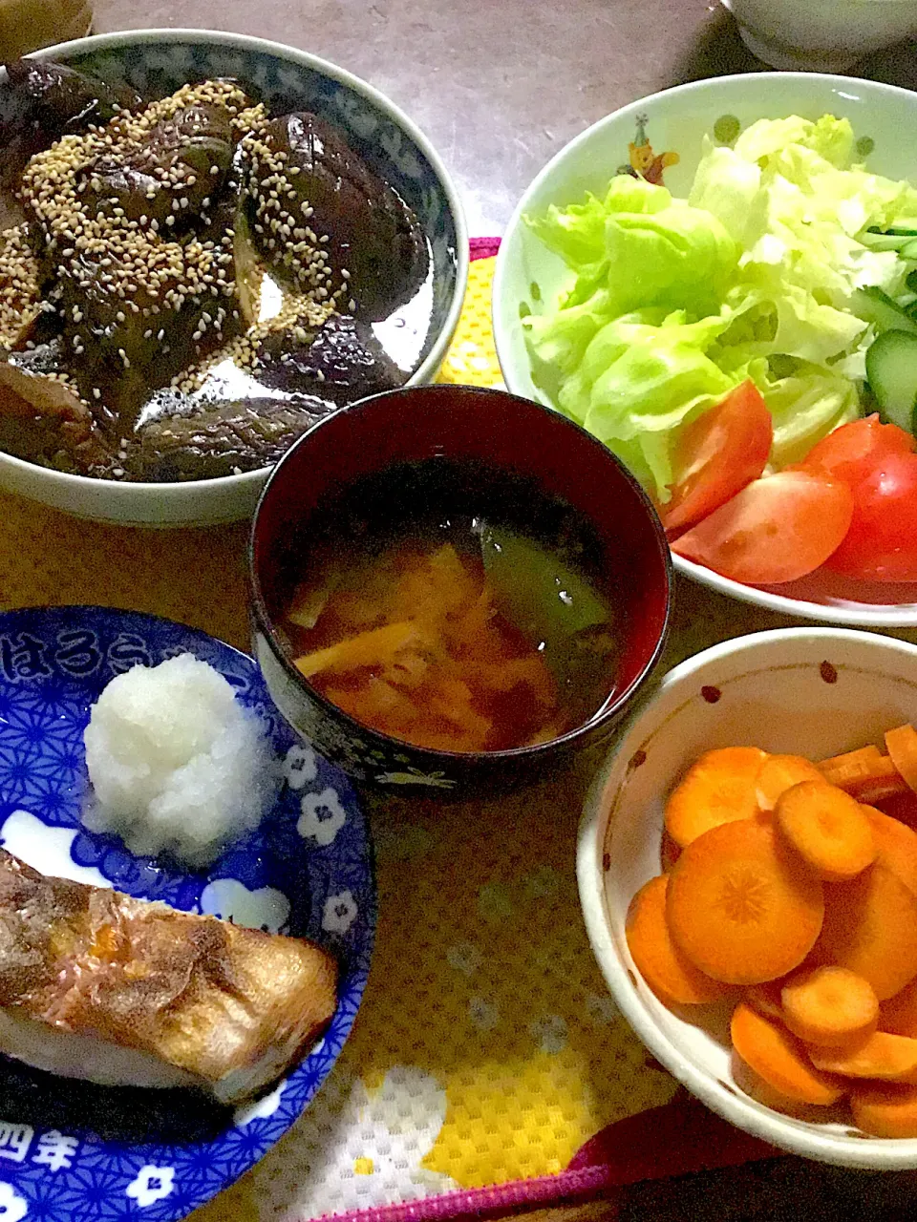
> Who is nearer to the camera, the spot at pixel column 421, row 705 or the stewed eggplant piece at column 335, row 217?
the spot at pixel column 421, row 705
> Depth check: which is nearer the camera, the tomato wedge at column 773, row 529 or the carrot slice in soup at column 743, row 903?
The carrot slice in soup is in front.
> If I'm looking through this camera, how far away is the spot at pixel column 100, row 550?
Close to 18.5 inches.
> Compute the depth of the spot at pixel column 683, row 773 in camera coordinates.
Estimated at 16.6 inches.
